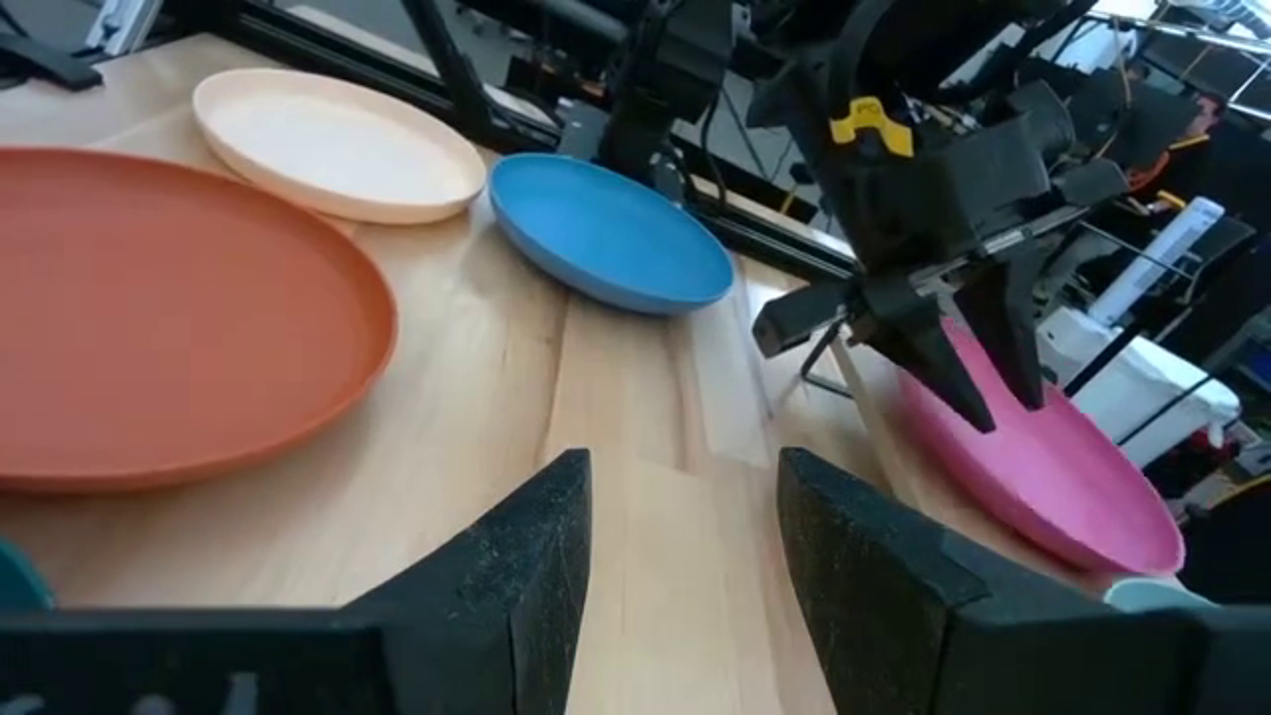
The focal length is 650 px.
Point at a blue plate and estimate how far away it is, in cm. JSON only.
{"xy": [604, 227], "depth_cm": 52.5}
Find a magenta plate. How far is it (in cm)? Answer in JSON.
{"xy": [1051, 467], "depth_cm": 43.3}
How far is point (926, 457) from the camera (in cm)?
37.4
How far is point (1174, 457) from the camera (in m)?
2.452
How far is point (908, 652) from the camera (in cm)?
6.7
